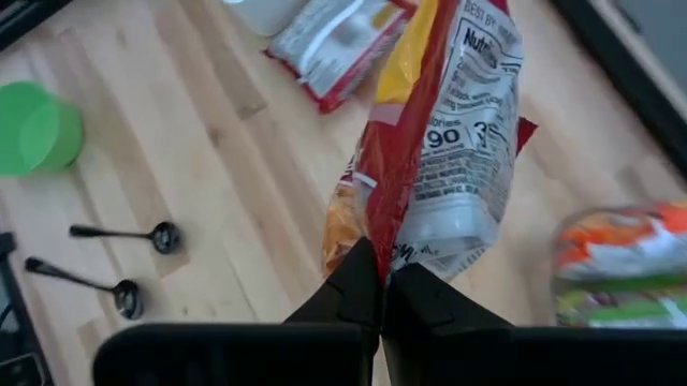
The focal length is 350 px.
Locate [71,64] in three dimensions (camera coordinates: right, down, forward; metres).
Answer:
(-0.370, -0.177, 0.470)

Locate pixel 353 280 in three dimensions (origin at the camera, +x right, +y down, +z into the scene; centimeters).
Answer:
(0.2, 1.8, 7.5)

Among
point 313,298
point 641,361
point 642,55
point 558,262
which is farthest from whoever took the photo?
point 642,55

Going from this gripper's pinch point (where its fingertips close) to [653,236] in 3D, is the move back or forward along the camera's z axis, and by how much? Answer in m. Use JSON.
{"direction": "forward", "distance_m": 0.116}

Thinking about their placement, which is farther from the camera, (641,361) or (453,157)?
(453,157)

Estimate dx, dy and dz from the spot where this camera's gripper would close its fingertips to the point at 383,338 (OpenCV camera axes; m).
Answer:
(0.000, 0.018, -0.021)

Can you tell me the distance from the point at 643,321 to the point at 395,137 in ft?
0.909

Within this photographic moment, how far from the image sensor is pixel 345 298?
0.219ft

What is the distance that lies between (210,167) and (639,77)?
1.509 ft

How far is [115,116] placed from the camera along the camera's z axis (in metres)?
0.450

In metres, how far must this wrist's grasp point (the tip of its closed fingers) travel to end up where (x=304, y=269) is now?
0.291

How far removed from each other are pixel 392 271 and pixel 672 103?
399mm

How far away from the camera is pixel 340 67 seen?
0.365 m

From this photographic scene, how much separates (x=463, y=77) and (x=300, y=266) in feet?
1.065

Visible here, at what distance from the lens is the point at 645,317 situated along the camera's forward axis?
249mm

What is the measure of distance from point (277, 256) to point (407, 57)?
13.06 inches

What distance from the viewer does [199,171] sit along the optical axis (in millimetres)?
422

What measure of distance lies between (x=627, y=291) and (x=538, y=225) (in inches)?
3.92

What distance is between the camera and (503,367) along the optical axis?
0.037 m

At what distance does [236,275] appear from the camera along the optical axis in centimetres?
40.1

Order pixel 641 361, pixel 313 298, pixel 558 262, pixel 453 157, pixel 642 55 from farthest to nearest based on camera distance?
pixel 642 55
pixel 558 262
pixel 453 157
pixel 313 298
pixel 641 361

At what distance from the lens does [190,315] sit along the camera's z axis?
0.406m

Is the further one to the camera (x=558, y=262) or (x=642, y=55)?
(x=642, y=55)

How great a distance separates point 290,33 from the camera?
375 mm

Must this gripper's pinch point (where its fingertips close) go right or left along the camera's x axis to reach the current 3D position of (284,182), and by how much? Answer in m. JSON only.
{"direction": "left", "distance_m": 0.078}

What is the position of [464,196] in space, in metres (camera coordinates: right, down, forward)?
(0.033, 0.000, 0.096)
